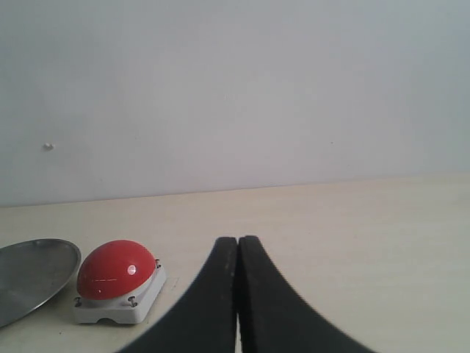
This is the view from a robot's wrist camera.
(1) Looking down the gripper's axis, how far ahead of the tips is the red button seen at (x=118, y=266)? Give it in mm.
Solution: approx. 246mm
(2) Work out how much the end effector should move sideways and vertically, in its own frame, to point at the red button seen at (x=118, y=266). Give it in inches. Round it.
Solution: left 5in; down 7in
